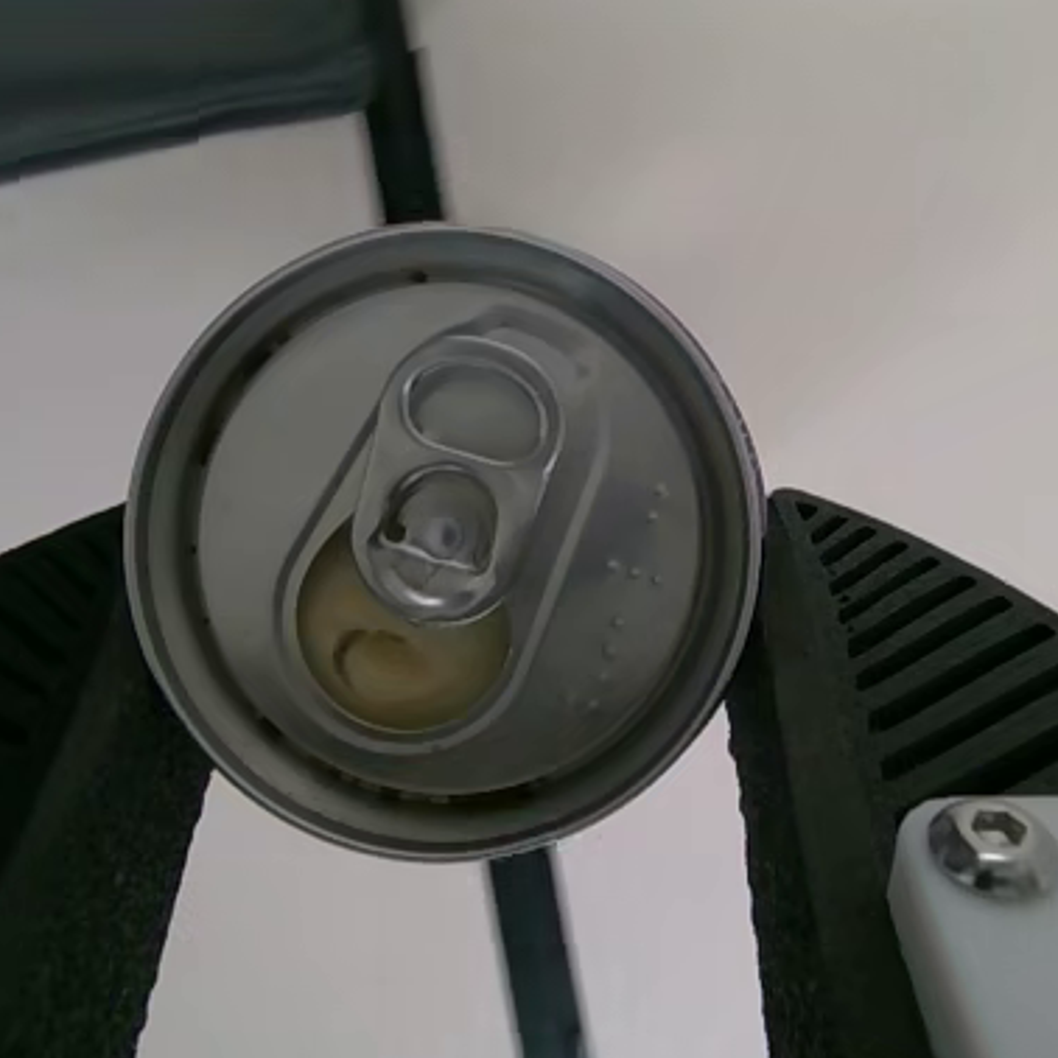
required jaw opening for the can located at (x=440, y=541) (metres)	0.055
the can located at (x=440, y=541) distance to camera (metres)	0.094
